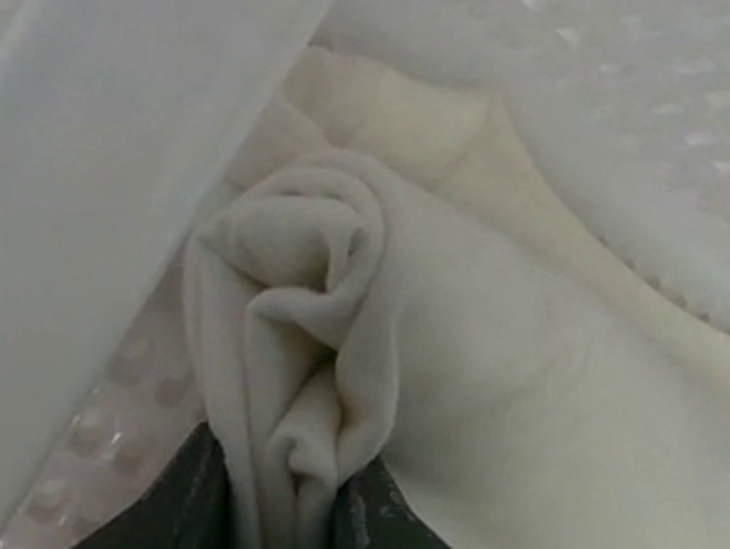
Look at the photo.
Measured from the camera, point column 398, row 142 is 7.1 in away.
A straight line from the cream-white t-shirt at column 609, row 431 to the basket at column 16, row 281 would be 4.3 in long.
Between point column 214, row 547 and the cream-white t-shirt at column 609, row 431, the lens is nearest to point column 214, row 547.
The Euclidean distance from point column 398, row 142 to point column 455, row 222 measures 1.0 in.
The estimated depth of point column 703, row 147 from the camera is 8.6 in.
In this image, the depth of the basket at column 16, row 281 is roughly 6.7 in.
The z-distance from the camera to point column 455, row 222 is 6.3 in.
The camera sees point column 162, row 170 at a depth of 6.8 in.
